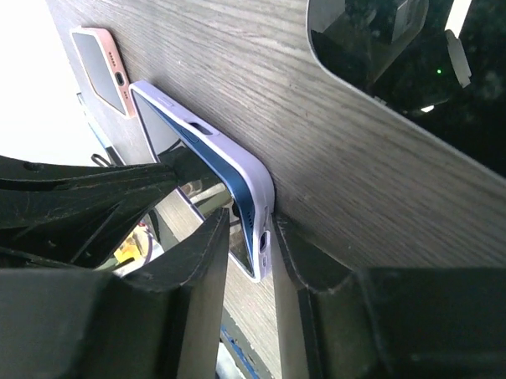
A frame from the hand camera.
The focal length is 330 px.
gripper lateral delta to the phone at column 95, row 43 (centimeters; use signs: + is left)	13.0
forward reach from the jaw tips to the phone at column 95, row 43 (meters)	0.175
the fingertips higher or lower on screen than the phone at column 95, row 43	lower
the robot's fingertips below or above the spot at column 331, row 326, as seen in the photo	above
